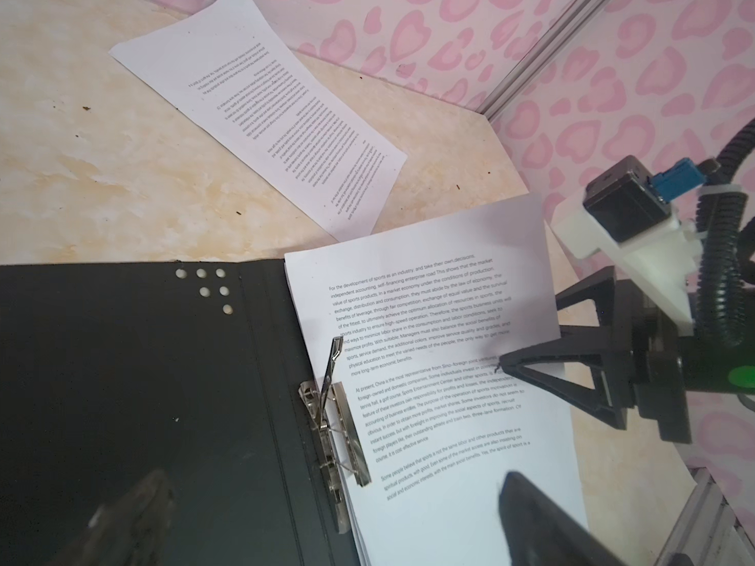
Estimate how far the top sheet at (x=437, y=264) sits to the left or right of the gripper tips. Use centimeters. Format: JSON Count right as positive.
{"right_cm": 9.3}

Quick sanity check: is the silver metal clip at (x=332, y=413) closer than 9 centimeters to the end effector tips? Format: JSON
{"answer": false}

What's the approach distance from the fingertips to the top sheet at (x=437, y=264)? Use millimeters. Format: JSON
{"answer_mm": 209}

